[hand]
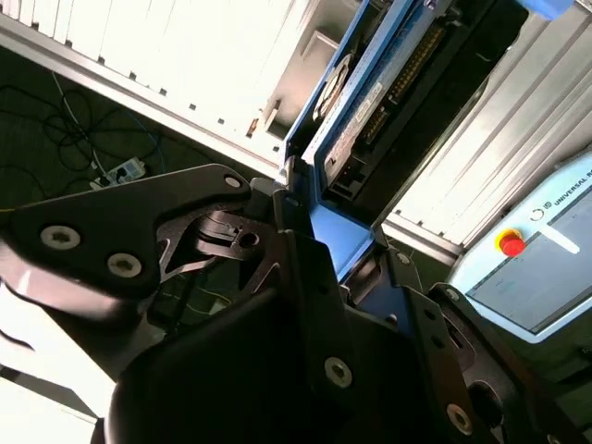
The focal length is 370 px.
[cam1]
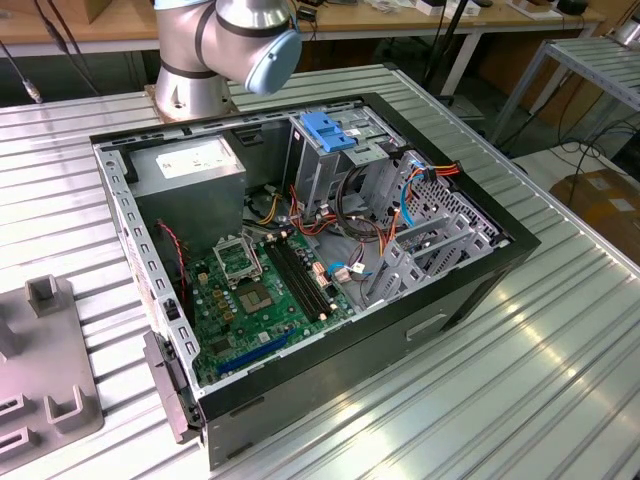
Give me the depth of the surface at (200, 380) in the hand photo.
6.0 cm
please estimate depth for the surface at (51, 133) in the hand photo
136.3 cm
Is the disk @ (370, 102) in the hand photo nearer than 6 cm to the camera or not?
No
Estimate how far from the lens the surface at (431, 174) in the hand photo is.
50.4 cm
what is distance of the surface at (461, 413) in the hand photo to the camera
7.3 cm
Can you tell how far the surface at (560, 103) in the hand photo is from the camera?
45.1 cm
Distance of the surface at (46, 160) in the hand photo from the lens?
141.3 cm
